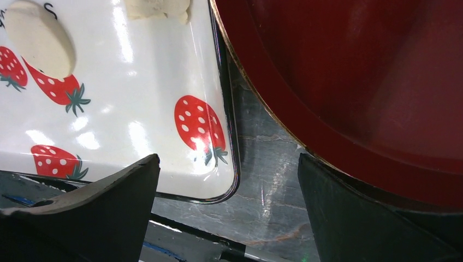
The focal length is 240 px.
the red plate near (355, 82) from gripper fingertips - 3.4 in
